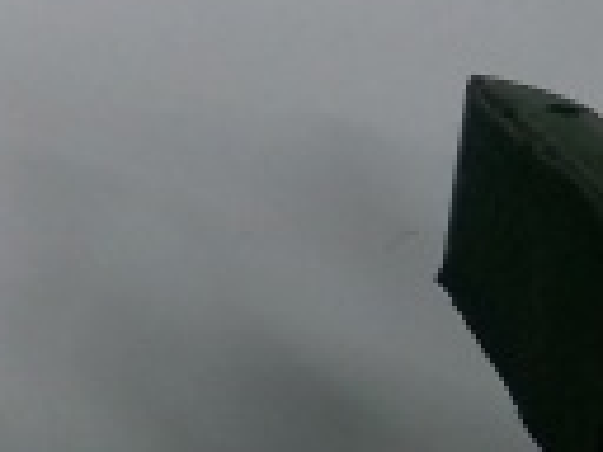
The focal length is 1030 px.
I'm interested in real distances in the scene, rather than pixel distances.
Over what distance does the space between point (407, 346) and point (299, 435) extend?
0.71 inches

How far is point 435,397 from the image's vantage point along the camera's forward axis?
132 millimetres

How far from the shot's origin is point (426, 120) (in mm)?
147

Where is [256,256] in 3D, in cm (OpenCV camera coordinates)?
(-0.6, 0.4, 13.8)

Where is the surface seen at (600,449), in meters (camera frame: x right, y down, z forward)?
(0.022, 0.017, 0.085)

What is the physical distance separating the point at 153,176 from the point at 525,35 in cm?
5.9

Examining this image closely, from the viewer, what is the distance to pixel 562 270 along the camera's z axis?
88mm

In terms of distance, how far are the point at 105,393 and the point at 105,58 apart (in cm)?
5.0

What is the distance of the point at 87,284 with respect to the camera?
13.4cm

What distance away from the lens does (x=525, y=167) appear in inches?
3.70

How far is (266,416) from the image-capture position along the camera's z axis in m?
0.13

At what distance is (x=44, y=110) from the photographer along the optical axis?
0.471ft

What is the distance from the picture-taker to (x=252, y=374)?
0.430 ft

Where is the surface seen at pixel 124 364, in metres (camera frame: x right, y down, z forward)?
(-0.023, 0.018, 0.130)

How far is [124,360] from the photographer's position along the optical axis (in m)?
0.13
